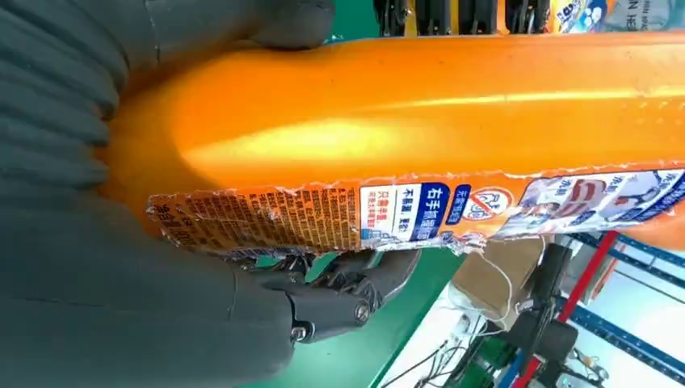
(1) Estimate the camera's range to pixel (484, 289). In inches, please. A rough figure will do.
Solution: 29 inches
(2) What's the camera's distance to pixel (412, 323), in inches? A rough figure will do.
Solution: 29 inches
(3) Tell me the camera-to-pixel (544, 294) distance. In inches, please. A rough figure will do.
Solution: 28 inches
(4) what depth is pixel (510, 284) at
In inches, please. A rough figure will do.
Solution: 28 inches
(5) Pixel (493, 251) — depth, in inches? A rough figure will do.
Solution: 30 inches
